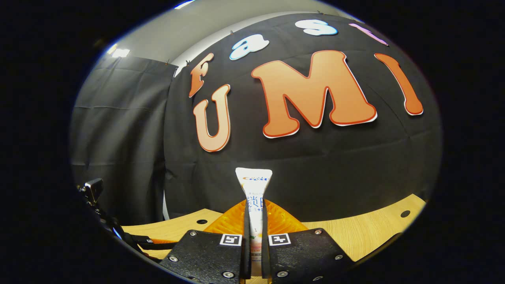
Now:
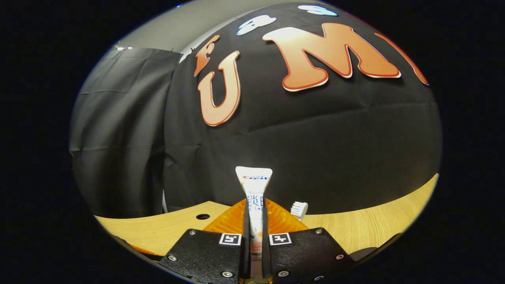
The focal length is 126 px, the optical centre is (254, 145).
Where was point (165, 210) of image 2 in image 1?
[167, 218]
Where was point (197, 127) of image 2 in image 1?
[193, 148]
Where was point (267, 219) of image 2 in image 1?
on the gripper
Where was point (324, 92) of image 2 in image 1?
[295, 140]
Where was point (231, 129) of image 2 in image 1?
[223, 157]
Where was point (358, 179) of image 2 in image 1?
[315, 202]
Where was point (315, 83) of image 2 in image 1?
[288, 132]
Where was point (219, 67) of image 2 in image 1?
[212, 97]
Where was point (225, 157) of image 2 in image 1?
[218, 177]
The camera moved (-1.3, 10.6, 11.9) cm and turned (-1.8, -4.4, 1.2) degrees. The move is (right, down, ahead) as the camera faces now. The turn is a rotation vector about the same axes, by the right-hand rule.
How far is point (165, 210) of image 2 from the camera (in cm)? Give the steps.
Same point in image 1: (167, 218)
Lens distortion: too large to triangulate
Depth: about 55.4 cm
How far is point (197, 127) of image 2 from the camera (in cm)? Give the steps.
Same point in image 1: (193, 148)
Lens distortion: too large to triangulate
Depth: about 55.6 cm
